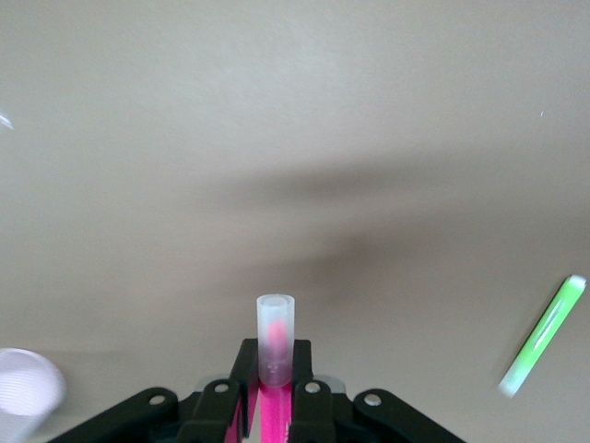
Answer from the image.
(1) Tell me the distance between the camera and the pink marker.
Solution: 0.139m
